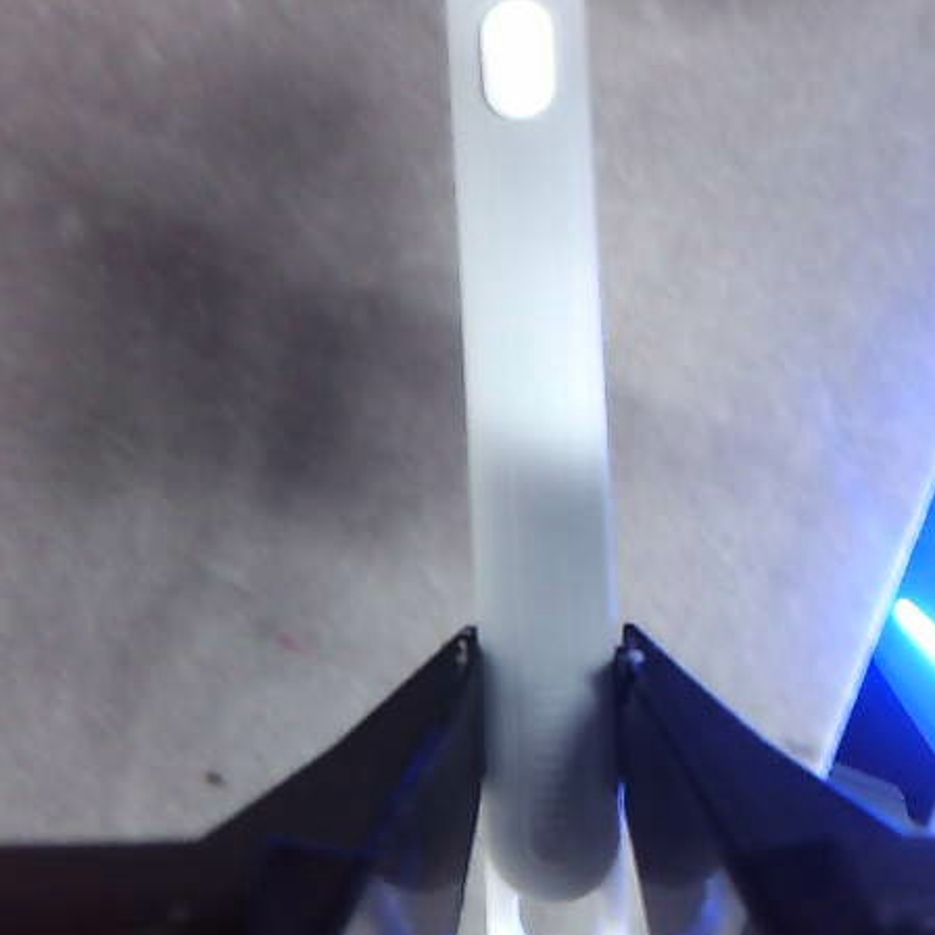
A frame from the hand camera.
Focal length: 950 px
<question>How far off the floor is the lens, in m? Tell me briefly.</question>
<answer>The lens's height over the floor is 0.250 m.</answer>
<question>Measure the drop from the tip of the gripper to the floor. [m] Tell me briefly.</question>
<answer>The tool tip's height over the floor is 0.118 m.</answer>
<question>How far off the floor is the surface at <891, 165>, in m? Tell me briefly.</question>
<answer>Measured up from the floor, the surface at <891, 165> is at 0.000 m.</answer>
